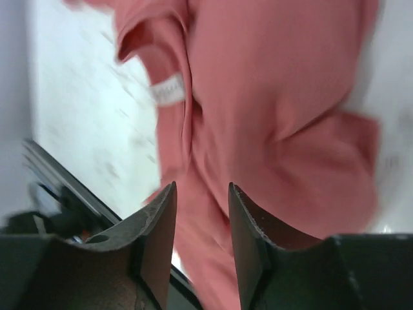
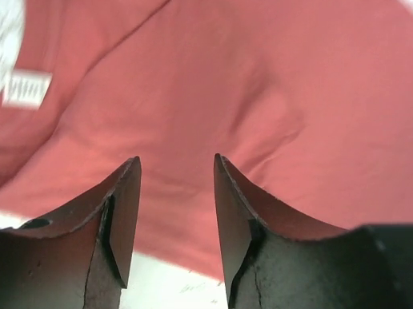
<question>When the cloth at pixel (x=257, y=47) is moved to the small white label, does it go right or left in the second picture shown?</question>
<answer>left</answer>
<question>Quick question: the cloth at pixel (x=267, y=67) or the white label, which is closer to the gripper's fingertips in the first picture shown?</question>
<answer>the cloth</answer>
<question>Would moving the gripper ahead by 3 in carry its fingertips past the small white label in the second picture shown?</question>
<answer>no</answer>
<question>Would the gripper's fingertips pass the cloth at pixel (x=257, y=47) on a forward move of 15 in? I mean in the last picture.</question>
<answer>yes</answer>
